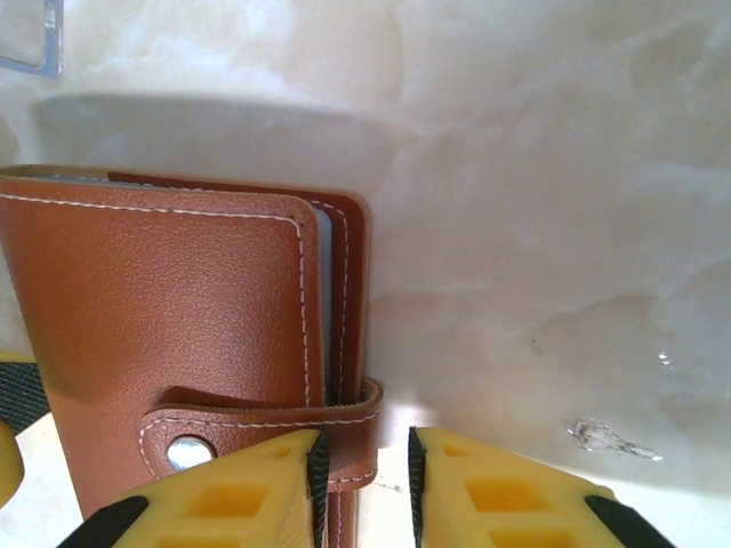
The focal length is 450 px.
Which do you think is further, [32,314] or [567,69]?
[32,314]

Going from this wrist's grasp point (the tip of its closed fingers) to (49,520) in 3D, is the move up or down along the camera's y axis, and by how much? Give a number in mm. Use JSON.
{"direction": "down", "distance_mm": 58}

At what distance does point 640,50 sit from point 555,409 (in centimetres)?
6.4

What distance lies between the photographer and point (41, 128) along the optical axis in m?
0.104

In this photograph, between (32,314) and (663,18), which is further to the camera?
(32,314)

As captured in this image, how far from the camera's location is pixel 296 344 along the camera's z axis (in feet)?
0.268

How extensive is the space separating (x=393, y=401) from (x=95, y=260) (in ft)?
0.217

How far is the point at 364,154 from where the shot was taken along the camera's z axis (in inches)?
3.23

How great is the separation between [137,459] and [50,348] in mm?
30

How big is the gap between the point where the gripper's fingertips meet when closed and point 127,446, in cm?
5.4

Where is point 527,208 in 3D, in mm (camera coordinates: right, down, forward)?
(28, -12, 77)

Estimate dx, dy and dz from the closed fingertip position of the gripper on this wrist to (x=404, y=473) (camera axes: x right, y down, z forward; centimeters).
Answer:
(0.9, 1.1, 1.3)

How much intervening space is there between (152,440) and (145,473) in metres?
0.014

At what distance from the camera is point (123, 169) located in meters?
0.100

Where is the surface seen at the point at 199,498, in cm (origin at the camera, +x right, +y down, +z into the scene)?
(-2.5, 3.2, 6.6)

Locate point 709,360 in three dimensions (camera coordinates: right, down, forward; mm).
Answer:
(59, 14, 76)

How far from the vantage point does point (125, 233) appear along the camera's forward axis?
78 millimetres

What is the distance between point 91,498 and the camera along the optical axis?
4.45 inches

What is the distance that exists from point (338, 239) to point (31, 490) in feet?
0.566

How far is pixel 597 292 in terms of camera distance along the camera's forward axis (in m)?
0.078

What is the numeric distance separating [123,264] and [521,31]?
0.077 metres

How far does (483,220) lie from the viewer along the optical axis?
0.261ft

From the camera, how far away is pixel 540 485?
0.216ft

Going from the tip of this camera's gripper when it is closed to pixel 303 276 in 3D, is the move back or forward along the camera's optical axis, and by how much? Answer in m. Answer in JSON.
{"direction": "back", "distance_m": 0.017}

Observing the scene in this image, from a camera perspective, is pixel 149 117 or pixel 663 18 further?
pixel 149 117
